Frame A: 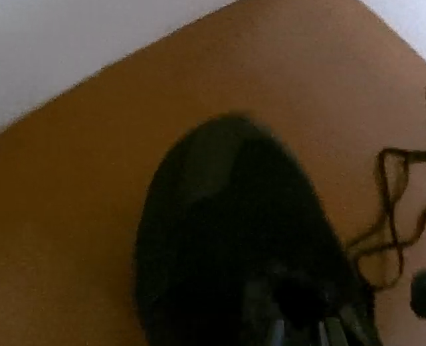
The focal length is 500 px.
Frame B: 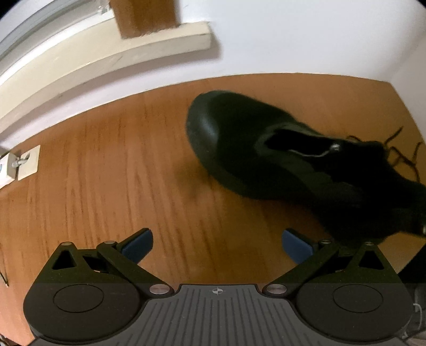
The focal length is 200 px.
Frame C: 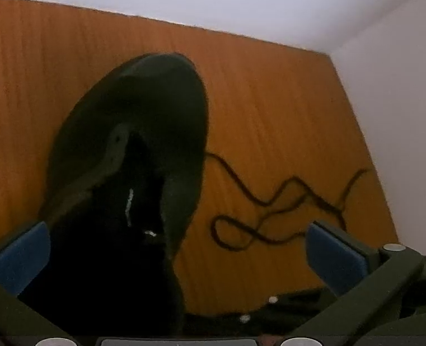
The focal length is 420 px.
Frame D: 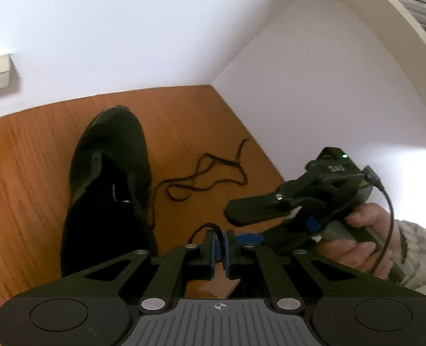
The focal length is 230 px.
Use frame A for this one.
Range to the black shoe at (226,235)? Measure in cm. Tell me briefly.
Looks like 21.0 cm.
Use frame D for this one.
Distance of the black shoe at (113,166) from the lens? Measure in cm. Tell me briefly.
24.6 cm, roughly.
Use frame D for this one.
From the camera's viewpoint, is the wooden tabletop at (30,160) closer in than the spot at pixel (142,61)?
yes
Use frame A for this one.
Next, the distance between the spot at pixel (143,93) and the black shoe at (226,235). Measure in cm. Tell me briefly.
Straight line: 15.6 cm.
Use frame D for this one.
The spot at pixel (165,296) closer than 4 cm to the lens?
no
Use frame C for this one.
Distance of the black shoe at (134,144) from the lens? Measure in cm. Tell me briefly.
Roughly 25.3 cm.
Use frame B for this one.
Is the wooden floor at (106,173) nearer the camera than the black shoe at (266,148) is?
no
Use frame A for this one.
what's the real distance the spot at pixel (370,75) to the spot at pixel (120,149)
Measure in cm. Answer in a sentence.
They're about 29.1 cm apart.
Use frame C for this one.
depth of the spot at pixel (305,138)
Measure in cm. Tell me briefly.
52.2 cm or so.
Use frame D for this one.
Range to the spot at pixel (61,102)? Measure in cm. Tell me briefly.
31.2 cm from the camera.
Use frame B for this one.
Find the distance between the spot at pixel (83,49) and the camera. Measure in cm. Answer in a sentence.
The depth is 17.4 cm.
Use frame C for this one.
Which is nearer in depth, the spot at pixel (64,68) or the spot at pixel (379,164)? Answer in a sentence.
The spot at pixel (64,68) is closer.
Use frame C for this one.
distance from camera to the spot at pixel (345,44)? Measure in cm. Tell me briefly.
Looks like 63.4 cm.
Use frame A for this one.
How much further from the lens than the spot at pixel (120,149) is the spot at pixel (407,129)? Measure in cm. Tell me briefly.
About 15.8 cm further away.
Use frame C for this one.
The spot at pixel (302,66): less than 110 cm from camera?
yes
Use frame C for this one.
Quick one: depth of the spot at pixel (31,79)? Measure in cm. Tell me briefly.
Approximately 30.5 cm.
